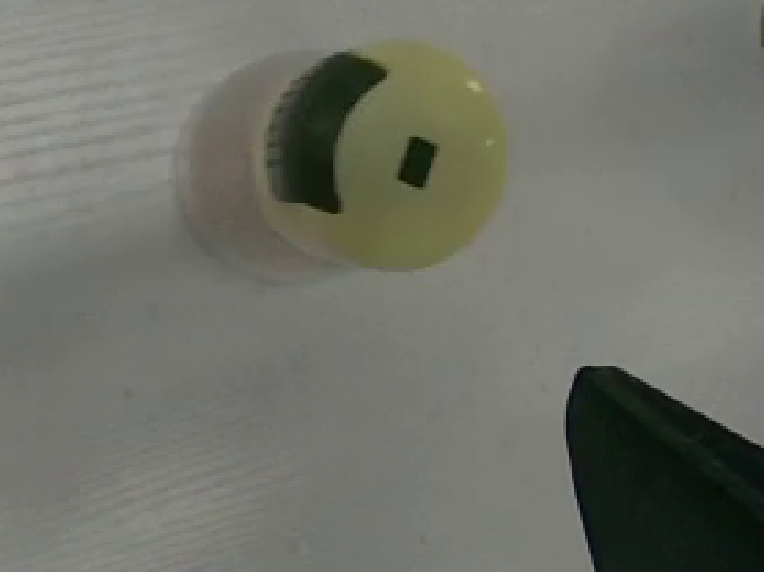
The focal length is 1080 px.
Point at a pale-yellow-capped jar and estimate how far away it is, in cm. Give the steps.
Location: (364, 155)
Edge pixels: (334, 54), (350, 265)
Size in the image = √((350 - 334)² + (265 - 54)²) = 212 px
True size ≈ 4.1 cm
Distance = focal length × true size / size in the image = 1080 × 4.1 / 212 = 20.9 cm
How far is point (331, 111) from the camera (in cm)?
20.7
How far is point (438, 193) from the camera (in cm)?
21.0
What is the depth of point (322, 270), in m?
0.317
